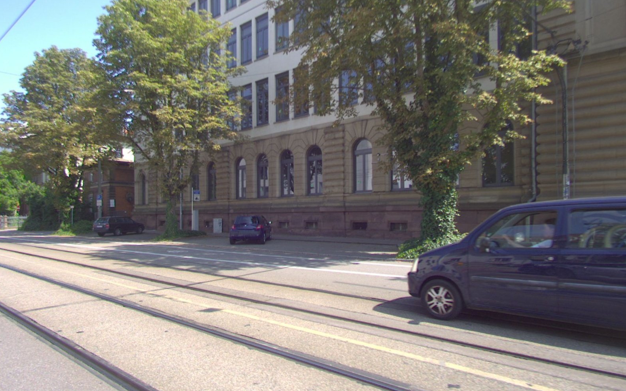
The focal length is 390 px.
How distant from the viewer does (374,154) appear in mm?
21223

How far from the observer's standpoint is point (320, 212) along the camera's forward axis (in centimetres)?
2316

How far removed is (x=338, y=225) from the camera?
22084mm

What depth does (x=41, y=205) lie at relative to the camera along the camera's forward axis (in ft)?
129

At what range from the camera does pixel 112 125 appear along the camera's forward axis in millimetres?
22774

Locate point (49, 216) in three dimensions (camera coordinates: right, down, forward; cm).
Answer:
(-2787, 207, 3957)

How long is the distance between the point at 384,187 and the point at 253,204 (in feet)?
32.1

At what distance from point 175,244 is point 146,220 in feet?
65.3

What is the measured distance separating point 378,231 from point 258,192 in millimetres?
9735

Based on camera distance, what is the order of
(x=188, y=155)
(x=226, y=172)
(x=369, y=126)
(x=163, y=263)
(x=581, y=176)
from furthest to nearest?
1. (x=226, y=172)
2. (x=188, y=155)
3. (x=369, y=126)
4. (x=581, y=176)
5. (x=163, y=263)

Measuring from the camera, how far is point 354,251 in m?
14.7

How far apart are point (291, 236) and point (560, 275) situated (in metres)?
18.4

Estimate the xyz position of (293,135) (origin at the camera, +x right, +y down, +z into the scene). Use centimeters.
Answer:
(-124, -368, 2477)

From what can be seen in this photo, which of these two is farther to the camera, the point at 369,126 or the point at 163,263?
the point at 369,126

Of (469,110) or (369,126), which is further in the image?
(369,126)

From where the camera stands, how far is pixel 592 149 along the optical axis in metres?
15.3

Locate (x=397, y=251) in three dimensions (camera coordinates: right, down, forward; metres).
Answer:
(3.08, 1.99, 14.70)

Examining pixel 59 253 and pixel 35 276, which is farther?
pixel 59 253

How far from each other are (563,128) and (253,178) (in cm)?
1774

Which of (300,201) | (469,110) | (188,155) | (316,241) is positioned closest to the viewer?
(469,110)

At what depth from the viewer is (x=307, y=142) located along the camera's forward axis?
24080 millimetres

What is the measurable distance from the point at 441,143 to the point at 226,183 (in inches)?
738

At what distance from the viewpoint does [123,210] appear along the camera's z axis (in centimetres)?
4346
